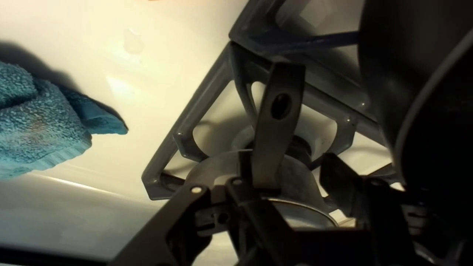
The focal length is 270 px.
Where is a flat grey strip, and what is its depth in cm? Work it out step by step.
Pixel: (276, 129)
Edge pixels: (257, 121), (294, 130)
Size in the image = sqrt((294 - 257)^2 + (130 - 121)^2) = 38 px
Physical size: about 2.2 cm
Depth = focal length * physical size / size in the image = 270 * 2.2 / 38 = 15.6 cm
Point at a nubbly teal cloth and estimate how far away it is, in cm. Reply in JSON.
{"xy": [41, 126], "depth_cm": 19.5}
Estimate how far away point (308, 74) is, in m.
0.211
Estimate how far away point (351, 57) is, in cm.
20.3
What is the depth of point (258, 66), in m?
0.200
